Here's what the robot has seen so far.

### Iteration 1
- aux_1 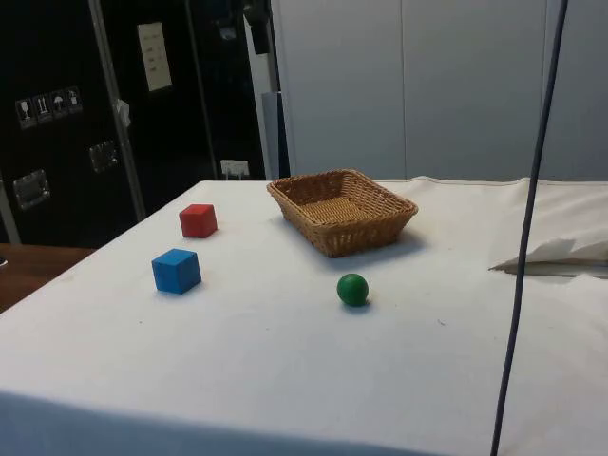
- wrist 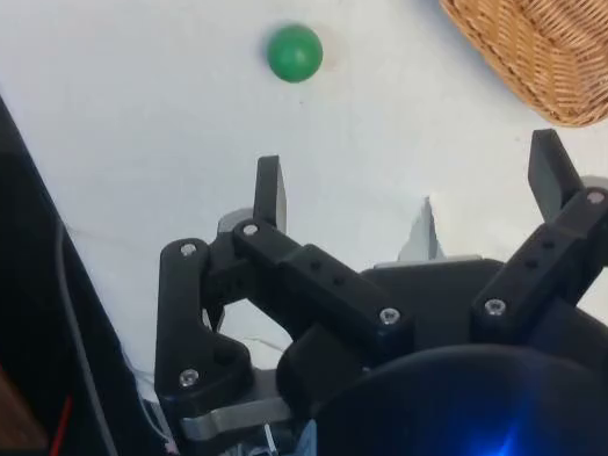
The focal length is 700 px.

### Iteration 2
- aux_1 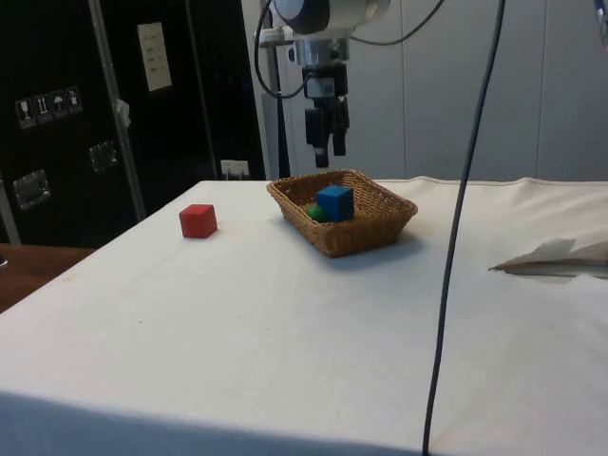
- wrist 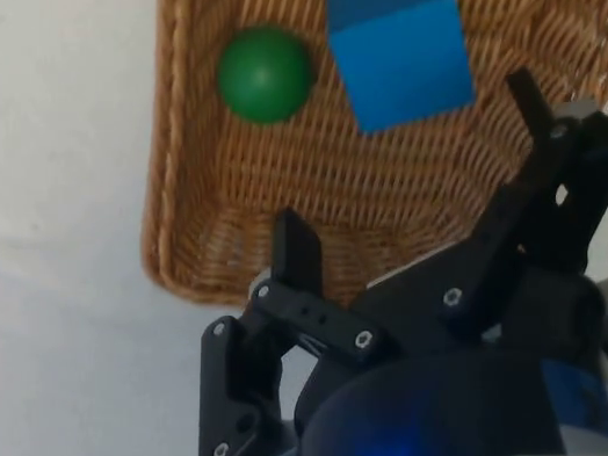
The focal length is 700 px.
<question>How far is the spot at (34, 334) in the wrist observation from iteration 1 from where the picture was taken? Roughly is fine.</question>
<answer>1343 mm.</answer>
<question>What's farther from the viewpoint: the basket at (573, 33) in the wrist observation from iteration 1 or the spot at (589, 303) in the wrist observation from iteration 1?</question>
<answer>The spot at (589, 303) in the wrist observation from iteration 1.</answer>
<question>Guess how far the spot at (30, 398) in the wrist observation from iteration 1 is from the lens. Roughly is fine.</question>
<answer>1257 mm.</answer>
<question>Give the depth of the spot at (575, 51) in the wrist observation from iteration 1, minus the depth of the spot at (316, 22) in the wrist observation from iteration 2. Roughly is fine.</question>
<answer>234 mm.</answer>
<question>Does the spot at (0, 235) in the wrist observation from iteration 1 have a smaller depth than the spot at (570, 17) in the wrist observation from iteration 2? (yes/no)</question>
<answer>No.</answer>
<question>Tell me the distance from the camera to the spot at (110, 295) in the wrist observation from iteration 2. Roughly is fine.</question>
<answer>481 mm.</answer>
